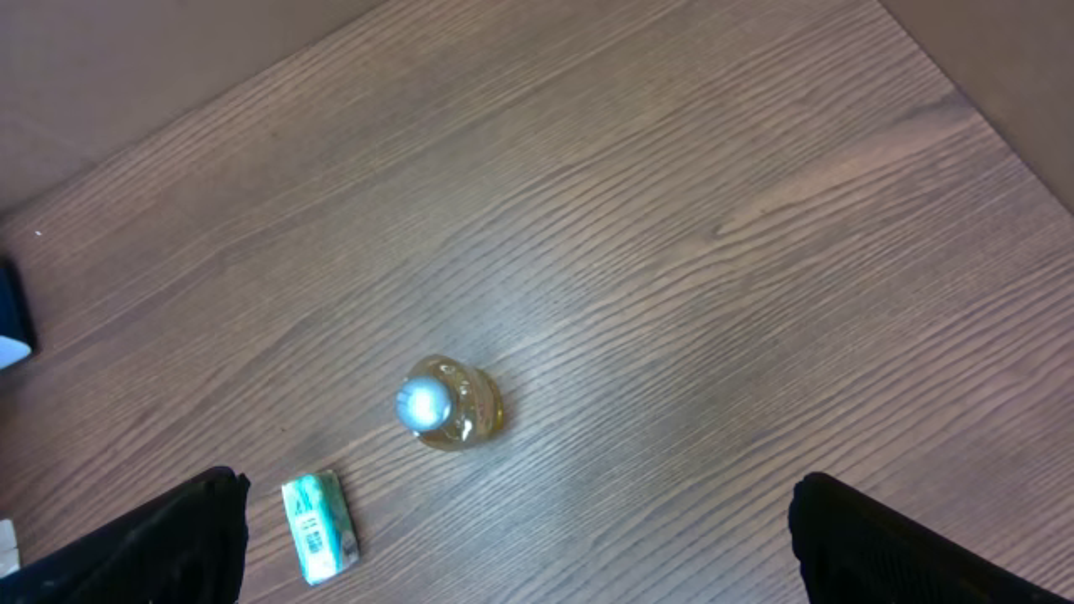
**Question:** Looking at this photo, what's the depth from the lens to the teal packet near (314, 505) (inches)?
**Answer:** It's about 15.9 inches away.

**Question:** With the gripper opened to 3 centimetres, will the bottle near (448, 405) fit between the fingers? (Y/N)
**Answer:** N

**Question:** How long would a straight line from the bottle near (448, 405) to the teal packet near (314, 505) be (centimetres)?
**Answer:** It comes to 13.7 centimetres.

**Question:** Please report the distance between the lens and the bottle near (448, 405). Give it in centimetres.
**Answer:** About 37.2 centimetres from the camera.

